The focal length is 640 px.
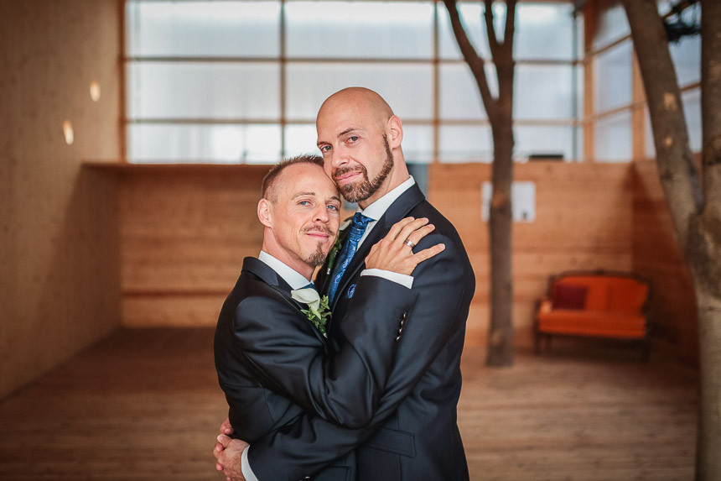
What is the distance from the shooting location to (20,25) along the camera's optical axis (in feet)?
19.7

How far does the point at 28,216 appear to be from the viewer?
6.30 metres

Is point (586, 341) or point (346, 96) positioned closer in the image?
point (346, 96)

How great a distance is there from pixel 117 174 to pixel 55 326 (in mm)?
3087

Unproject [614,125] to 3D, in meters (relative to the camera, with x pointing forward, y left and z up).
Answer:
(9.64, -3.81, 1.73)

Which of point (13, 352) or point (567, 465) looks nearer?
point (567, 465)

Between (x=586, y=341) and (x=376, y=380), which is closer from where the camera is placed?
(x=376, y=380)

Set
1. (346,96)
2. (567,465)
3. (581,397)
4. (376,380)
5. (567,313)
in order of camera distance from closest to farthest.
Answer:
(376,380), (346,96), (567,465), (581,397), (567,313)

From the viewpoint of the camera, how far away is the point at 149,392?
19.7ft

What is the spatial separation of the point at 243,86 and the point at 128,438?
266 inches

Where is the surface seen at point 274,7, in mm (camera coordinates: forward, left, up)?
(10258, 1375, 3728)

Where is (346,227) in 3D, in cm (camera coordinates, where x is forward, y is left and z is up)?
(231, 5, 5)

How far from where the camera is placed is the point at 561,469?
13.8 feet

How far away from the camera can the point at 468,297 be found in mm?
1890

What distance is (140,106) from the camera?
10.2 metres

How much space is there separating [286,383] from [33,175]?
5740 millimetres

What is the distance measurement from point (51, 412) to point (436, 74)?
7586mm

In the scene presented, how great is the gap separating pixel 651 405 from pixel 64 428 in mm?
4869

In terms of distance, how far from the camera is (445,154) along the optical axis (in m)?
10.5

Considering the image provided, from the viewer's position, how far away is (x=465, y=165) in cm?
798

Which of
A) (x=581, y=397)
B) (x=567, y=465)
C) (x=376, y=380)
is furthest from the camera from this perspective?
(x=581, y=397)

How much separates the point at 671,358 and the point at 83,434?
6.14 m

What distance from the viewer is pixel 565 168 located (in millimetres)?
8070
